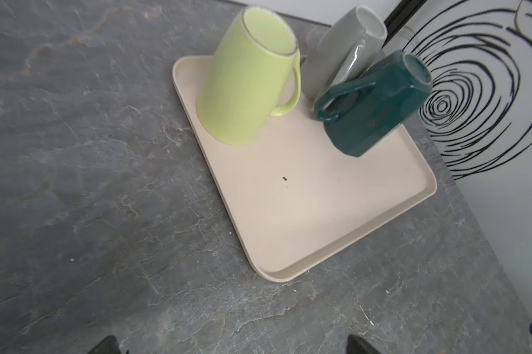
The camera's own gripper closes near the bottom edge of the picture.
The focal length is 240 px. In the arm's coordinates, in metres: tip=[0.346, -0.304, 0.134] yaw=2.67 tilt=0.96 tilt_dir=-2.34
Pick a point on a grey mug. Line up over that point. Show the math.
Grey mug: pixel (340, 44)
Going straight down, the gripper lands at: (176, 334)
Gap right in the picture ≈ 0.159 m
Gap up in the picture ≈ 0.310 m
Picture right, in the arm's axes = (cos(yaw), sin(yaw)) = (cos(2.67), sin(2.67)) = (-0.891, 0.454)
Picture up, in the arm's axes = (-sin(yaw), cos(yaw)) = (-0.454, -0.891)
Move = gap right × picture right + gap up × picture up = 0.159 × (-0.891, 0.454) + 0.310 × (-0.454, -0.891) = (-0.282, -0.204) m
Target = tip + move = (0.346, -0.304) + (-0.282, -0.204) = (0.064, -0.508) m
Length of the move = √((-0.282)² + (-0.204)²) = 0.348 m
Lined up already (within 0.02 m)? 0.348 ≥ 0.02, so no
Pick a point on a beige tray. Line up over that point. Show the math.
Beige tray: pixel (321, 213)
Going straight down, the gripper lands at: (176, 334)
Gap right in the picture ≈ 0.164 m
Gap up in the picture ≈ 0.124 m
Picture right, in the arm's axes = (cos(yaw), sin(yaw)) = (cos(2.67), sin(2.67)) = (-0.891, 0.454)
Picture up, in the arm's axes = (-sin(yaw), cos(yaw)) = (-0.454, -0.891)
Move = gap right × picture right + gap up × picture up = 0.164 × (-0.891, 0.454) + 0.124 × (-0.454, -0.891) = (-0.202, -0.036) m
Target = tip + move = (0.346, -0.304) + (-0.202, -0.036) = (0.144, -0.340) m
Length of the move = √((-0.202)² + (-0.036)²) = 0.205 m
Lined up already (within 0.02 m)? 0.205 ≥ 0.02, so no
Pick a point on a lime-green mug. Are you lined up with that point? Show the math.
Lime-green mug: pixel (246, 85)
Going straight down, the gripper lands at: (176, 334)
Gap right in the picture ≈ 0.030 m
Gap up in the picture ≈ 0.194 m
Picture right, in the arm's axes = (cos(yaw), sin(yaw)) = (cos(2.67), sin(2.67)) = (-0.891, 0.454)
Picture up, in the arm's axes = (-sin(yaw), cos(yaw)) = (-0.454, -0.891)
Move = gap right × picture right + gap up × picture up = 0.030 × (-0.891, 0.454) + 0.194 × (-0.454, -0.891) = (-0.115, -0.159) m
Target = tip + move = (0.346, -0.304) + (-0.115, -0.159) = (0.231, -0.463) m
Length of the move = √((-0.115)² + (-0.159)²) = 0.196 m
Lined up (within 0.02 m)? 0.196 ≥ 0.02, so no
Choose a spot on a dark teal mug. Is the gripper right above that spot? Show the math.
Dark teal mug: pixel (374, 105)
Going straight down, the gripper lands at: (176, 334)
Gap right in the picture ≈ 0.205 m
Gap up in the picture ≈ 0.239 m
Picture right, in the arm's axes = (cos(yaw), sin(yaw)) = (cos(2.67), sin(2.67)) = (-0.891, 0.454)
Picture up, in the arm's axes = (-sin(yaw), cos(yaw)) = (-0.454, -0.891)
Move = gap right × picture right + gap up × picture up = 0.205 × (-0.891, 0.454) + 0.239 × (-0.454, -0.891) = (-0.291, -0.120) m
Target = tip + move = (0.346, -0.304) + (-0.291, -0.120) = (0.055, -0.424) m
Length of the move = √((-0.291)² + (-0.120)²) = 0.315 m
Lined up (within 0.02 m)? 0.315 ≥ 0.02, so no
